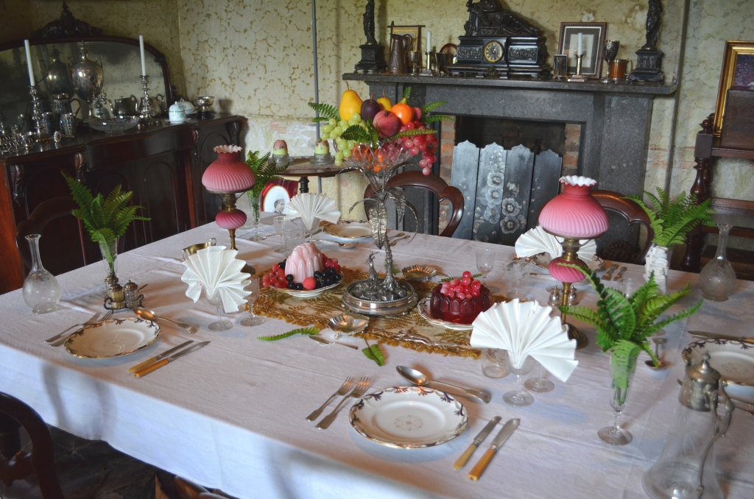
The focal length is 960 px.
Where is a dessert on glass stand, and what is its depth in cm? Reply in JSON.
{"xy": [379, 162], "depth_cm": 261.3}
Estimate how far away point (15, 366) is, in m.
2.426
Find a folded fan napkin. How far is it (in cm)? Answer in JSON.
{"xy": [526, 335], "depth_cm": 216.9}
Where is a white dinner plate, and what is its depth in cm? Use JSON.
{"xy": [409, 416], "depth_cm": 213.6}
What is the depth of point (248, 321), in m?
2.608
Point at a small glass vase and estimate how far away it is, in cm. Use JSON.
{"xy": [619, 397], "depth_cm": 204.7}
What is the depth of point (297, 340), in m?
2.502
